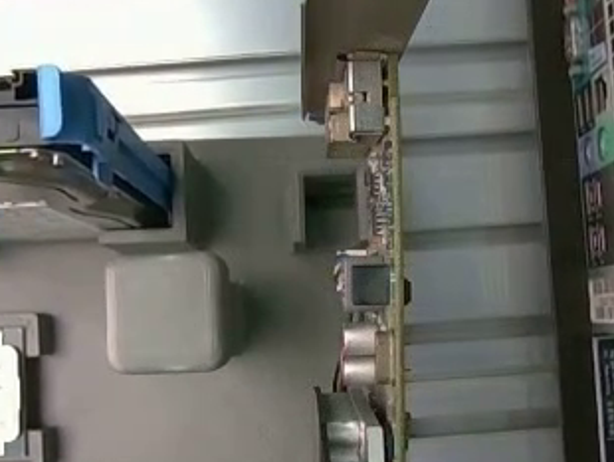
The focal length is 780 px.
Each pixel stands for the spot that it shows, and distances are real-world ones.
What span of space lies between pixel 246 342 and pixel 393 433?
188 mm

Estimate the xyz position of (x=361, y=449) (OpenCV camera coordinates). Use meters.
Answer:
(0.010, 0.040, 0.140)

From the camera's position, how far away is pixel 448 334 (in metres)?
0.329

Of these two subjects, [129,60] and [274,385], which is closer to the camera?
[274,385]

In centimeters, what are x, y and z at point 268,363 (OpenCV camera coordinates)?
(-1.6, 5.6, 32.5)

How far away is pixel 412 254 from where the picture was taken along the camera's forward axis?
0.333 metres

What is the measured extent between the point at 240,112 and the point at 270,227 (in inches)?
2.05

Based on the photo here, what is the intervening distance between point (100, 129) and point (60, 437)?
17.7cm

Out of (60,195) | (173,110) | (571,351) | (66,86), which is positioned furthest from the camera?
(173,110)

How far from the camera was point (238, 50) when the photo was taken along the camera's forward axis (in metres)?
0.345

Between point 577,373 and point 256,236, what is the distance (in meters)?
0.144

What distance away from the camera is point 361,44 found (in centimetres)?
15.5

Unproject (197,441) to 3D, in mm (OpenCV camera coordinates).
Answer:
(-46, 88, 321)

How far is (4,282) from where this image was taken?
1.080 ft

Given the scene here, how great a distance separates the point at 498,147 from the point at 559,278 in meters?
0.063

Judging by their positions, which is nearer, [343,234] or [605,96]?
[605,96]

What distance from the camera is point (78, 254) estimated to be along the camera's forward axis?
1.083ft

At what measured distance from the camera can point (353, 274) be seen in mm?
156

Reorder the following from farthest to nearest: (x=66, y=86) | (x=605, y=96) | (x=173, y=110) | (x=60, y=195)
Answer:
1. (x=173, y=110)
2. (x=605, y=96)
3. (x=60, y=195)
4. (x=66, y=86)

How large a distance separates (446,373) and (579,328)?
57 millimetres

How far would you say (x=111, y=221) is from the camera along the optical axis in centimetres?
27.5

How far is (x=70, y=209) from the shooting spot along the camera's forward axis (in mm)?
244

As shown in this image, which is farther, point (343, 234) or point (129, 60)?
point (129, 60)
